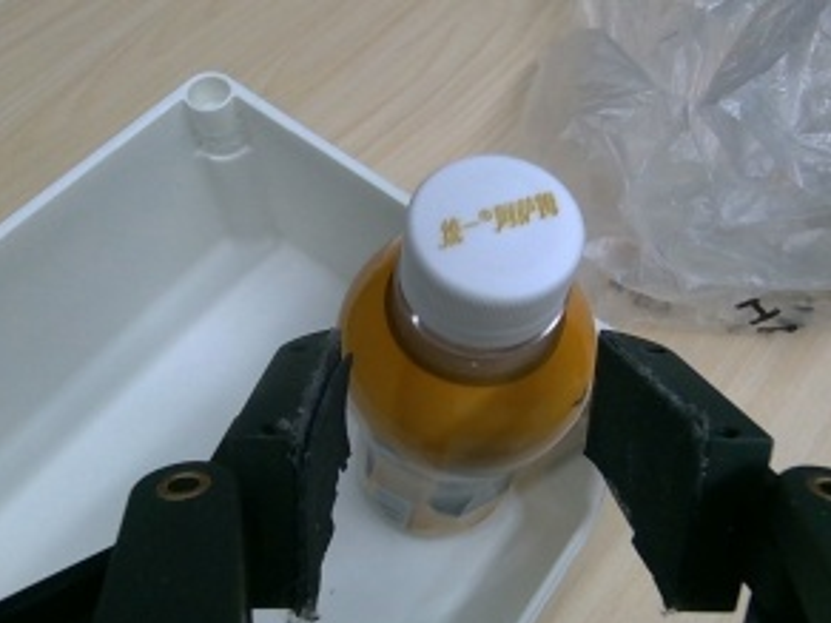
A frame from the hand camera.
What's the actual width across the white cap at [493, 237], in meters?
Around 0.026 m, I'd say.
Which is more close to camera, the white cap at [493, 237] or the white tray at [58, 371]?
The white cap, I think.
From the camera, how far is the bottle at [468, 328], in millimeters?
Approximately 101 mm.
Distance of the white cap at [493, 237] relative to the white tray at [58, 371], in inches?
About 8.7 in, straight-line.
